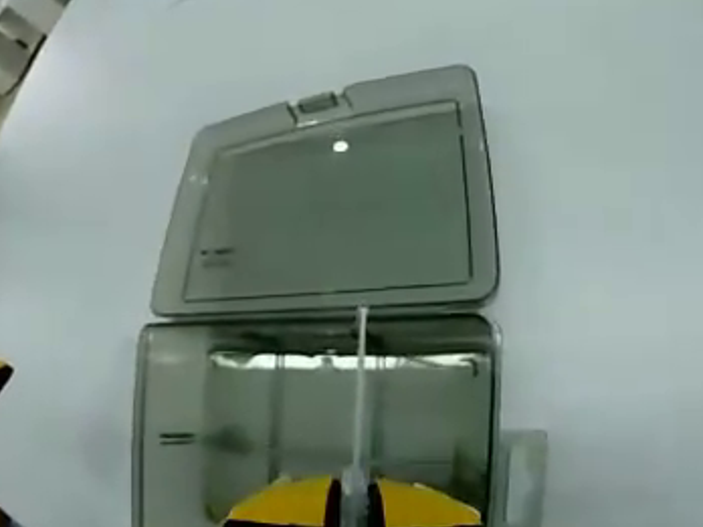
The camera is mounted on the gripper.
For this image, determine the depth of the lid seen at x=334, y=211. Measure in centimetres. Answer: 19.5 centimetres.
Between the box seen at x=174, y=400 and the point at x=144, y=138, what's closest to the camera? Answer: The box seen at x=174, y=400.
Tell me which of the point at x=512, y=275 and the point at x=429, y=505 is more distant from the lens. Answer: The point at x=512, y=275.
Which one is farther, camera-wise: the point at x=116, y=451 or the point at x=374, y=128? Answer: The point at x=116, y=451.
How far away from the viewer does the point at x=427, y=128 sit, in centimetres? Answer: 19.1 centimetres.
